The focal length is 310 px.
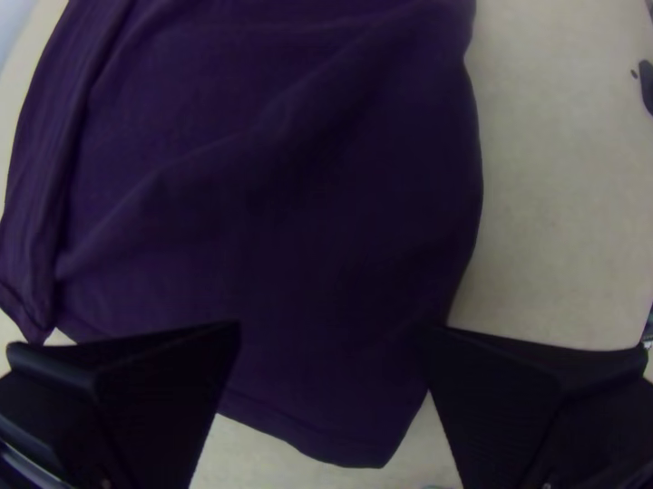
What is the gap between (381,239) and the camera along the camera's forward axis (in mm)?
124

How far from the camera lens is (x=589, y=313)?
0.383 ft

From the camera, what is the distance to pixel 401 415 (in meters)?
0.123

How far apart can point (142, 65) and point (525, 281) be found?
0.244 metres

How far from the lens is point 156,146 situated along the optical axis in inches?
5.87

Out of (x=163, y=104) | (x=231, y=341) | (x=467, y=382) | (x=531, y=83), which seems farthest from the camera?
(x=163, y=104)

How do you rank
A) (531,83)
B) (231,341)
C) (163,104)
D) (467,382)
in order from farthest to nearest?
(163,104)
(531,83)
(231,341)
(467,382)

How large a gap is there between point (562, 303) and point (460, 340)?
90 millimetres

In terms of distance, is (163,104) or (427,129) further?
(163,104)

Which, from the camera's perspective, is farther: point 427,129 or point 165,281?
point 165,281

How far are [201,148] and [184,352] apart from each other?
10.4 centimetres

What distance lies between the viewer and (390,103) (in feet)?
0.389

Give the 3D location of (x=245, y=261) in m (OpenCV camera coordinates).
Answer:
(-0.037, 0.008, 0.140)

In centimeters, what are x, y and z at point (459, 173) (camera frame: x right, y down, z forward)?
(5.5, -3.0, 11.9)

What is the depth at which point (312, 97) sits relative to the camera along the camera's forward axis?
11.6 cm

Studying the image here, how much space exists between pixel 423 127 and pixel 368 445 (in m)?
0.143

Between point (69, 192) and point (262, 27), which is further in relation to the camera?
point (69, 192)

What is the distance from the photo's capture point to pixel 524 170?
0.400 feet

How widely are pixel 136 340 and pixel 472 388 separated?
0.085 meters

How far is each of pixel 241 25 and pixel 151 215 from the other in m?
0.115

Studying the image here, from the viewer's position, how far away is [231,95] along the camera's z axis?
0.142 metres

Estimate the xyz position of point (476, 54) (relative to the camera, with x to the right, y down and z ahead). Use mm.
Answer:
(75, -96, 123)

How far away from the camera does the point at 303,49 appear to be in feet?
0.444
